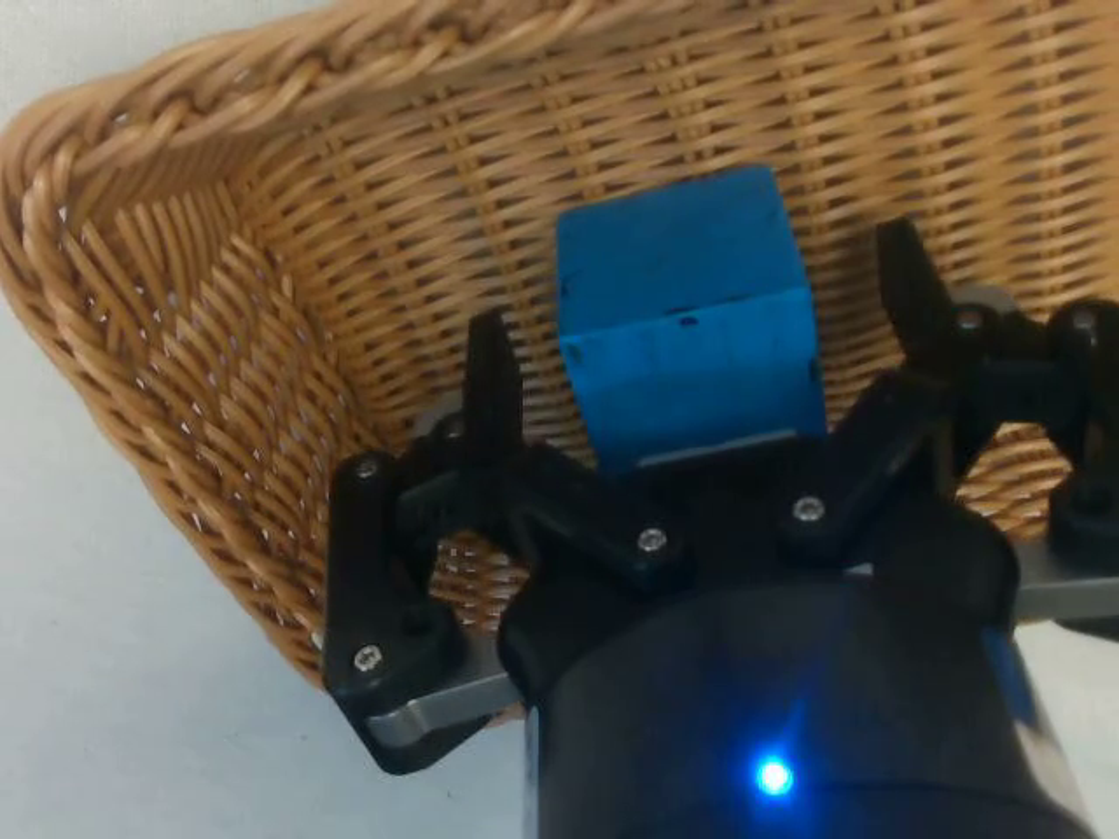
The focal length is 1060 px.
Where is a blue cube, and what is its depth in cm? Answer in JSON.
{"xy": [689, 345], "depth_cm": 20.4}
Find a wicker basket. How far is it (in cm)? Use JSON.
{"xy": [257, 228], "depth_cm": 25.0}
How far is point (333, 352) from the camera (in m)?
0.275
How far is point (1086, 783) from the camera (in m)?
0.443
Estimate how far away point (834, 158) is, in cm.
24.1
